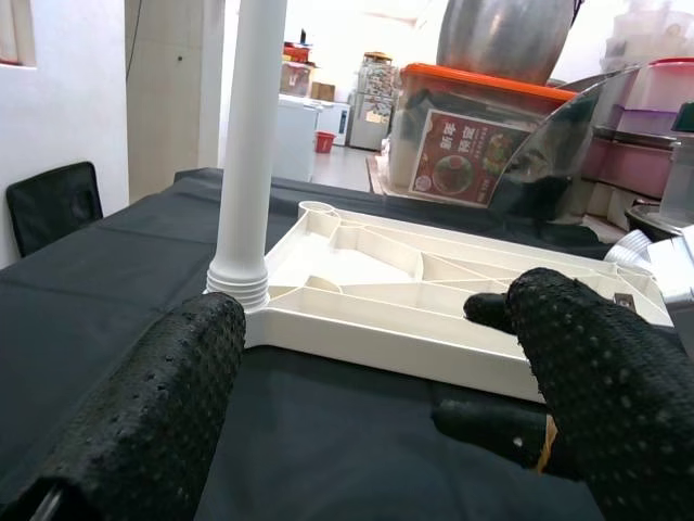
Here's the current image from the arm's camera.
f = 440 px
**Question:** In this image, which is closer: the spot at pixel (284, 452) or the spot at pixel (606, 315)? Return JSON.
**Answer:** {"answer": "spot at pixel (606, 315)"}

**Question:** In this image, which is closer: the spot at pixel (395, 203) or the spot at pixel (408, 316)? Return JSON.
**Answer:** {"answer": "spot at pixel (408, 316)"}

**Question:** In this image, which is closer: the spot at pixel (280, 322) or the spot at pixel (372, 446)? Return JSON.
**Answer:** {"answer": "spot at pixel (372, 446)"}

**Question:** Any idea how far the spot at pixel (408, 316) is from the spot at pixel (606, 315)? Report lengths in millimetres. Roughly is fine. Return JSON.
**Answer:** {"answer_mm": 312}

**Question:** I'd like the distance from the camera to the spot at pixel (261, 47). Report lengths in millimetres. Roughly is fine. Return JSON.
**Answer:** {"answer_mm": 298}

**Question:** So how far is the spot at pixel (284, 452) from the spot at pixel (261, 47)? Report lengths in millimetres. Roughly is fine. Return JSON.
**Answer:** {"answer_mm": 263}

